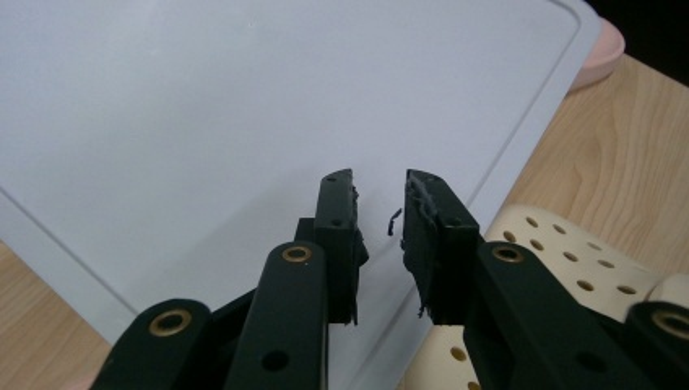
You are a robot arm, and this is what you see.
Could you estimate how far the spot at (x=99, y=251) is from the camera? Relative to the camera, the spot at (x=99, y=251) sits at a depth of 0.113 m.
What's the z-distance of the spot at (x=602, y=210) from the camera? The spot at (x=602, y=210) is at a depth of 0.327 m.
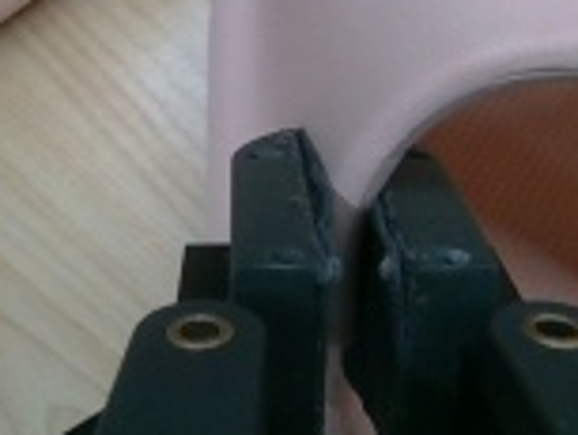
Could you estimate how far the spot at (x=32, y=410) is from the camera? Relative to the camera, the spot at (x=32, y=410) sits at a depth of 0.168 m.
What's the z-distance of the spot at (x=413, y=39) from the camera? The spot at (x=413, y=39) is at a depth of 0.087 m.
